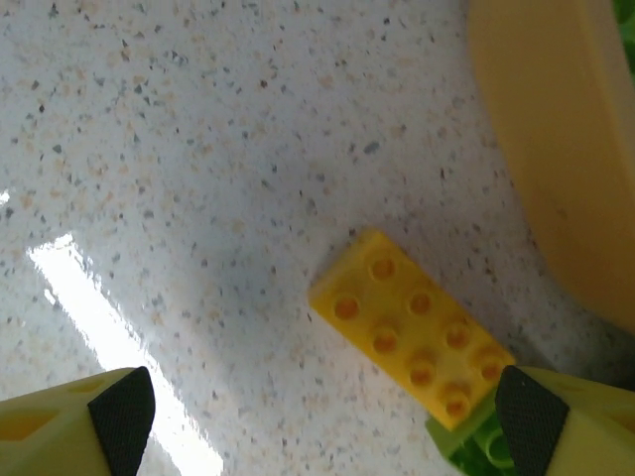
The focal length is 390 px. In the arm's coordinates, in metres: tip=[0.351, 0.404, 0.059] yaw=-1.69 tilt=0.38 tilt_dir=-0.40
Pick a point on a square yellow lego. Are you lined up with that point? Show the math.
Square yellow lego: pixel (375, 297)
Going straight down, the gripper lands at: (310, 328)
Gap right in the picture ≈ 0.018 m
Gap up in the picture ≈ 0.015 m
Picture right, in the arm's axes = (cos(yaw), sin(yaw)) = (cos(-1.69), sin(-1.69)) = (-0.119, -0.993)
Picture up, in the arm's axes = (-sin(yaw), cos(yaw)) = (0.993, -0.119)
Move = gap right * picture right + gap up * picture up = 0.018 * (-0.119, -0.993) + 0.015 * (0.993, -0.119) = (0.013, -0.020) m
New position = tip + move = (0.351, 0.404) + (0.013, -0.020) = (0.364, 0.384) m
Distance to move = sqrt(0.013^2 + (-0.020)^2) = 0.024 m
Lined up (within 0.02 m)? 0.024 >= 0.02, so no
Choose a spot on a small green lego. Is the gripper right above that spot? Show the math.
Small green lego: pixel (477, 448)
Going straight down, the gripper lands at: (310, 328)
Gap right in the picture ≈ 0.053 m
Gap up in the picture ≈ -0.037 m
Picture right, in the arm's axes = (cos(yaw), sin(yaw)) = (cos(-1.69), sin(-1.69)) = (-0.119, -0.993)
Picture up, in the arm's axes = (-sin(yaw), cos(yaw)) = (0.993, -0.119)
Move = gap right * picture right + gap up * picture up = 0.053 * (-0.119, -0.993) + (-0.037) * (0.993, -0.119) = (-0.043, -0.048) m
New position = tip + move = (0.351, 0.404) + (-0.043, -0.048) = (0.308, 0.356) m
Distance to move = sqrt((-0.043)^2 + (-0.048)^2) = 0.064 m
Lined up (within 0.02 m)? 0.064 >= 0.02, so no
